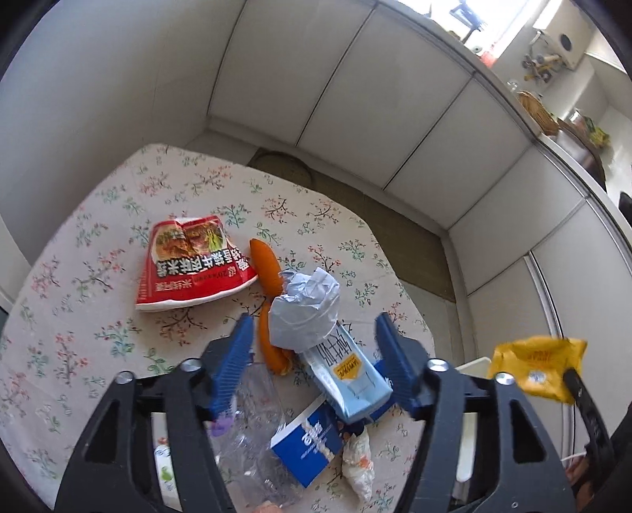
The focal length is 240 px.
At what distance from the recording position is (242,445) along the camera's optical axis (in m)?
0.153

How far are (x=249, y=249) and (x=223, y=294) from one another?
0.088 meters

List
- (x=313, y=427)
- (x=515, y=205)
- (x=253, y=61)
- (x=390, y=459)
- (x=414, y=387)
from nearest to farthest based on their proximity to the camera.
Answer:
(x=414, y=387) → (x=313, y=427) → (x=390, y=459) → (x=253, y=61) → (x=515, y=205)

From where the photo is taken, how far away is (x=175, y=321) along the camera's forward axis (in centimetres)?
21.9

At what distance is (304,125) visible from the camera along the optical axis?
31.41 inches

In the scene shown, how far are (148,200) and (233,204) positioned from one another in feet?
0.419

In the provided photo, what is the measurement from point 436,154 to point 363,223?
23.91 inches

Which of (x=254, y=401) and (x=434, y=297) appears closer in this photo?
(x=254, y=401)

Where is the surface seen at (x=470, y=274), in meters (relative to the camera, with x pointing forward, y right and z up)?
(0.830, 0.619, -0.068)

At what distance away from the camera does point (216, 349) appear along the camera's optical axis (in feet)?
0.270

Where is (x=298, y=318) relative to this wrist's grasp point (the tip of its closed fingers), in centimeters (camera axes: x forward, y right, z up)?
(7.2, -1.4, -1.7)

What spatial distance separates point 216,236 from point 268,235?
0.095m

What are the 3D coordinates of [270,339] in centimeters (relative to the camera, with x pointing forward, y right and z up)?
(21.5, -4.2, -7.6)

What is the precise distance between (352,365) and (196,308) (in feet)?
0.567

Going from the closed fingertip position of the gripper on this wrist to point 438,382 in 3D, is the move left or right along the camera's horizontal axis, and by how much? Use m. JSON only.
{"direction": "right", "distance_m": 0.040}

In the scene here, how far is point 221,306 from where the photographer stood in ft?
0.833

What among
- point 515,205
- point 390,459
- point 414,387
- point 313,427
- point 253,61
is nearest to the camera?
point 414,387

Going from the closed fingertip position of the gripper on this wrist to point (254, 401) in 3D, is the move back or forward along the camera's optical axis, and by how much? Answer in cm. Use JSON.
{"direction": "forward", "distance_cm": 5.4}

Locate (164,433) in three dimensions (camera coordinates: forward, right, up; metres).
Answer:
(0.149, -0.142, -0.165)

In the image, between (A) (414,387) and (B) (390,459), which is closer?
(A) (414,387)

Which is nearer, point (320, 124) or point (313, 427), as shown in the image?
point (313, 427)

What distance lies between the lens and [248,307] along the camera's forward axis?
267 mm

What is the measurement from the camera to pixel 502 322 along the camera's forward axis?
23.84 inches

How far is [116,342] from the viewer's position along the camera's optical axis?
6.81 inches

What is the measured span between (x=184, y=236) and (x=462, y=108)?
0.922 metres

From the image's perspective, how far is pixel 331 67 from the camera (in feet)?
2.018

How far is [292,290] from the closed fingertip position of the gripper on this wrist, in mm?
78
